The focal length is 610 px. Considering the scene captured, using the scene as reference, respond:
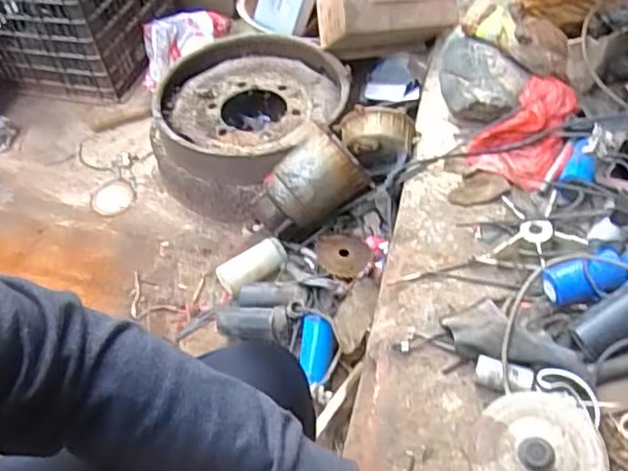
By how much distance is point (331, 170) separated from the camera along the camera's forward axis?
1045 millimetres

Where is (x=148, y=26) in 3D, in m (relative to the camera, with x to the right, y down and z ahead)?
(-0.426, -0.539, 1.568)

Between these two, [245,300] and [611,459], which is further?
[245,300]

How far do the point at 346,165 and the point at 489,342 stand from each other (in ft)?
1.34

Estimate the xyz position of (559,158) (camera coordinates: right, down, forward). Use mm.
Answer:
(405, -128, 1008)

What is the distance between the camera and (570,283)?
82.6 cm

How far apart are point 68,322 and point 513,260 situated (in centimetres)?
70.0

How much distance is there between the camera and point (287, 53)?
4.607ft

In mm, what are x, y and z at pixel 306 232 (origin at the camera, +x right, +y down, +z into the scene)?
(-13, -5, 1138)

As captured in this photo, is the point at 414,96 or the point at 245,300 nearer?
the point at 245,300

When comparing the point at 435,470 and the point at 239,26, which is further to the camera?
the point at 239,26

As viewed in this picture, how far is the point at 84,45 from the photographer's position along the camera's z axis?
1456 millimetres

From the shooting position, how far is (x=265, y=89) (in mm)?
1372

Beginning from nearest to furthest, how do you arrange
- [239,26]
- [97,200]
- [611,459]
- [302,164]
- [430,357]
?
1. [611,459]
2. [430,357]
3. [302,164]
4. [97,200]
5. [239,26]

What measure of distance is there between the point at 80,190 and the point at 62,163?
120 mm

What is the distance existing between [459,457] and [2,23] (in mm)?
1440

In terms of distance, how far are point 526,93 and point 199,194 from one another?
2.151ft

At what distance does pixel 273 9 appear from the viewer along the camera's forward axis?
5.044 feet

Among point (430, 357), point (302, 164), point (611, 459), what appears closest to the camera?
point (611, 459)

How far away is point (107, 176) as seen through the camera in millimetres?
1384

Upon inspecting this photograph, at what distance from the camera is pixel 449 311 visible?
873 mm

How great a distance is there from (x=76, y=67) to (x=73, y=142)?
0.20 metres

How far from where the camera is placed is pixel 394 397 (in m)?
0.81
